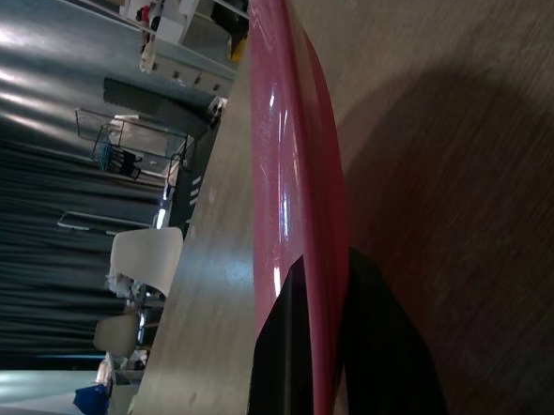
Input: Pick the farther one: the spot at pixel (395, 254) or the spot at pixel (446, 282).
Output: spot at pixel (395, 254)
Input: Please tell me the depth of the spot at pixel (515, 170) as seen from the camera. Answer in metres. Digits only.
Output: 0.129
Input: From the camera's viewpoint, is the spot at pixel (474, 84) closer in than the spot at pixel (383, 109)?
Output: Yes
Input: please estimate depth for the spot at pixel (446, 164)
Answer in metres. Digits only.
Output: 0.159
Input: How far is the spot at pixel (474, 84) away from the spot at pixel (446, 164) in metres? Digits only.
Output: 0.036
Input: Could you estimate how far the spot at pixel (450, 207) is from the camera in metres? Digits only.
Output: 0.149
